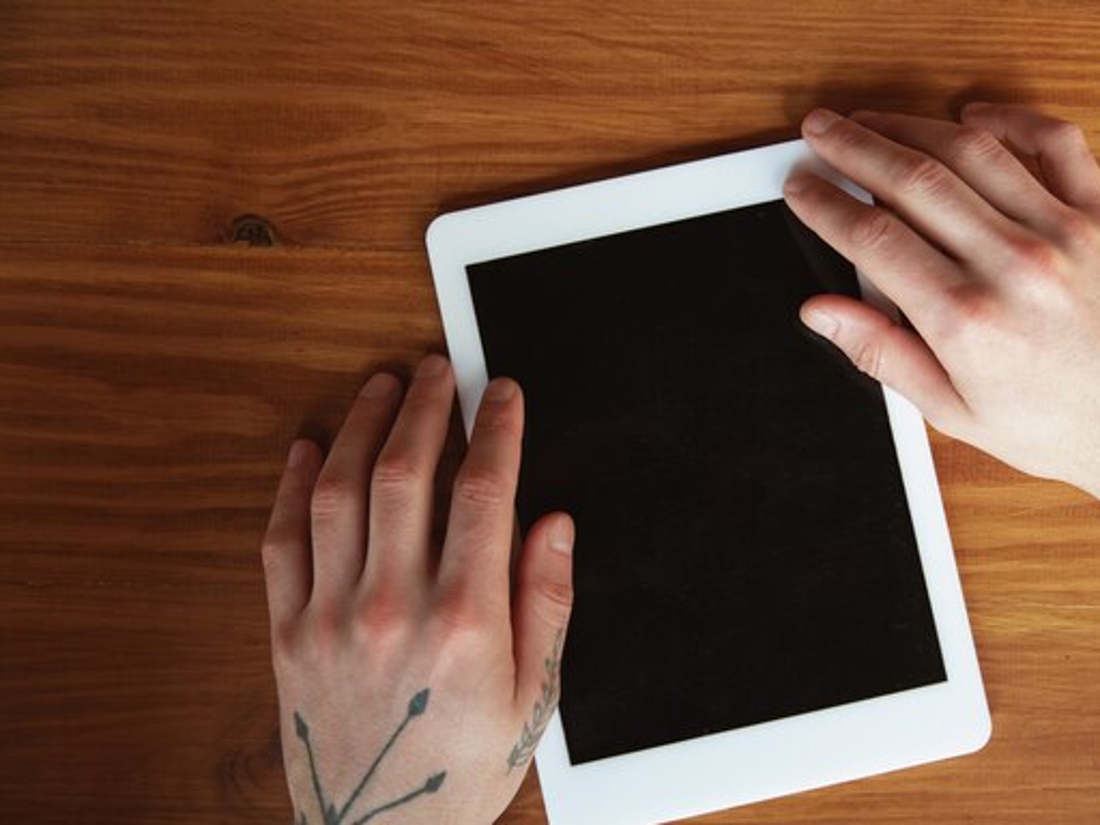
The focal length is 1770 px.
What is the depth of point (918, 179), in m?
0.64
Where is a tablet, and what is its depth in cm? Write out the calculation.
Position in the image: (712, 497)
Endpoints: (602, 181), (815, 787)
Size in pixels = sqrt((815 - 602)**2 + (787 - 181)**2) = 642 px
Actual size ~ 24.2 cm
Depth = focal length * actual size / size in pixels = 1770 * 24.2 / 642 = 66.7 cm
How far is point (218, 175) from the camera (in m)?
0.68
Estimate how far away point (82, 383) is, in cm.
67.3
